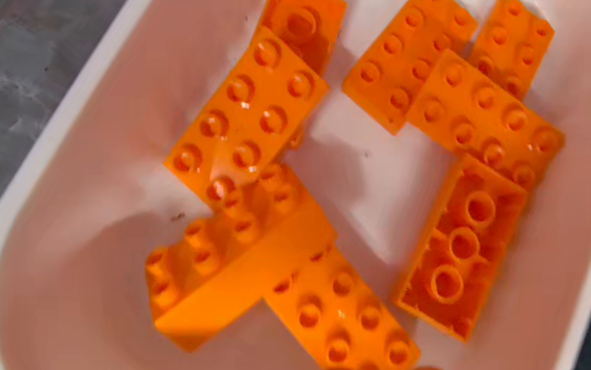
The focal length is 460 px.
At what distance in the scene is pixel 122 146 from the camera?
17.1 cm

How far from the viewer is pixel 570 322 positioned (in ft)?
0.42

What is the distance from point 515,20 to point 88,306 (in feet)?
0.67

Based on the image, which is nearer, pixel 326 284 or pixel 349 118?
pixel 326 284

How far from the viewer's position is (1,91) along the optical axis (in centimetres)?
21.3

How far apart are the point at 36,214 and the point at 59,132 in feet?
0.07

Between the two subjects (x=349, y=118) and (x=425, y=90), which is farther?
(x=349, y=118)

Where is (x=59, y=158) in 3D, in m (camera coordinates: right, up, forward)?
(-0.062, 0.007, 0.142)

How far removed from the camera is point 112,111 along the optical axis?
0.16 meters

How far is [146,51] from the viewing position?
15.7 cm

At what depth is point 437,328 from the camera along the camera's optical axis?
6.83 inches

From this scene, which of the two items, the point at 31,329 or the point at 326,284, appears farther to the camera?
the point at 326,284

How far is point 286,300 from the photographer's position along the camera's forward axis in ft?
0.57

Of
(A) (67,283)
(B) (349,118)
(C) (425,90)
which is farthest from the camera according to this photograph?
(B) (349,118)

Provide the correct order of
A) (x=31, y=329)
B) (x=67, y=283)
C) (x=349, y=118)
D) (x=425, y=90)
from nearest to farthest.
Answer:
(x=31, y=329), (x=67, y=283), (x=425, y=90), (x=349, y=118)

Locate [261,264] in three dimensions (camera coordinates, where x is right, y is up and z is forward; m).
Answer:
(-0.010, -0.025, 0.163)

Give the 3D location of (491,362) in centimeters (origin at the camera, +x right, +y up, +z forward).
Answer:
(7.3, -6.1, 15.9)

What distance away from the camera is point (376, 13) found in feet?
0.71

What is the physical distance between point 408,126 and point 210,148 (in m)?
0.09

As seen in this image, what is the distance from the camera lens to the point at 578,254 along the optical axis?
140 mm

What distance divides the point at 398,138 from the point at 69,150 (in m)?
0.12

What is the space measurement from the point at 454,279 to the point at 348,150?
6.9 cm

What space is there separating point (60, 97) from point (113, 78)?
76mm
